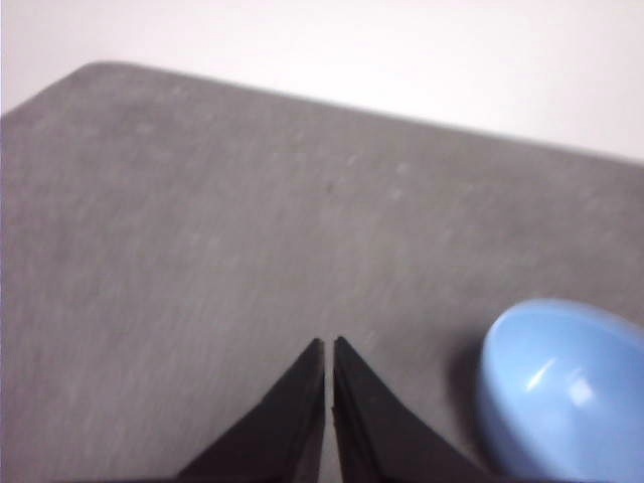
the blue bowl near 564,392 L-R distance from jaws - right 0.152 meters
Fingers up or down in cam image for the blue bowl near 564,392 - down
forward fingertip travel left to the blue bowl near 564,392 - 0.141 meters
